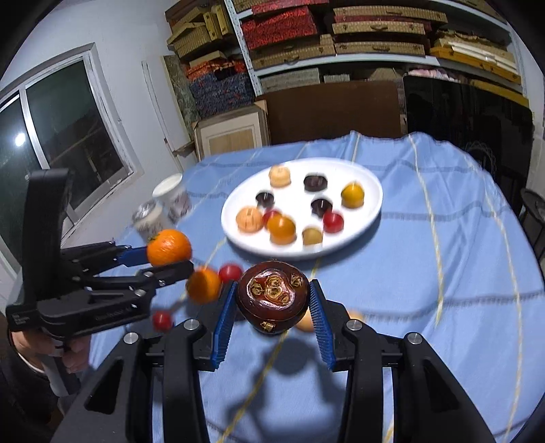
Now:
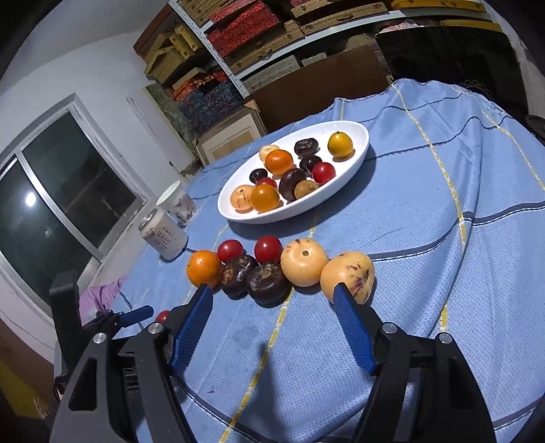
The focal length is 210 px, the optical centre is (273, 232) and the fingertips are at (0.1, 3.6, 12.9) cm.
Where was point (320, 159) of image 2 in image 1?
[330, 204]
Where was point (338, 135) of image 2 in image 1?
[354, 187]
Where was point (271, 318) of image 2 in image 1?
[268, 348]
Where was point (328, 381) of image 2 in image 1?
[313, 410]
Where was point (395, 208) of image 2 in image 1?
[389, 273]
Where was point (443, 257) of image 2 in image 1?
[418, 329]
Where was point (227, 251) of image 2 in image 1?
[230, 276]
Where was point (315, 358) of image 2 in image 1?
[304, 390]
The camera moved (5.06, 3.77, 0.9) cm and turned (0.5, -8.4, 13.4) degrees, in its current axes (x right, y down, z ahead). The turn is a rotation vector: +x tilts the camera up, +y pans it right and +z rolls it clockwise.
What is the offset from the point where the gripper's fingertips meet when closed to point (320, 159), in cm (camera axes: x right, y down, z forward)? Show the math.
Match in image 1: (330, 204)
Lens distortion: small
Without the rotation = (330, 204) rotated by (-0.5, 8.4, -13.4) degrees = (356, 188)
Disparity in x = 356 - 320 = 36 px
Pixels from centre = 356 - 273 = 83 px
Depth = (focal length * move right - pixels from centre * move ahead) / disparity = (210 * 5.06 - 83 * 0.9) / 36 = (1062.6 - 74.7) / 36 = 987.9 / 36 = 27.4 cm
Right of the camera: about 6.4 cm
Down from the camera: about -10.1 cm
From the fingertips = (right, down, depth) - fingertips = (6.4, -10.1, 27.4) - (0.1, 3.6, 12.9) = (6.3, -13.7, 14.5) cm
Between the fingers? no
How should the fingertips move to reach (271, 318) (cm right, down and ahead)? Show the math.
Match in image 1: (268, 348)
Lens distortion: noticeable, but triangulation still works here
Without the rotation = (268, 348) rotated by (-0.5, 8.4, -13.4) degrees = (327, 347)
Disparity in x = 327 - 271 = 56 px
Pixels from centre = 327 - 273 = 54 px
Depth = (focal length * move right - pixels from centre * move ahead) / disparity = (210 * 5.06 - 54 * 0.9) / 56 = (1062.6 - 48.6) / 56 = 1014 / 56 = 18.1 cm
Right of the camera: about -0.2 cm
Down from the camera: about 7.8 cm
From the fingertips = (right, down, depth) - fingertips = (-0.2, 7.8, 18.1) - (0.1, 3.6, 12.9) = (-0.3, 4.2, 5.2) cm
Between the fingers? no
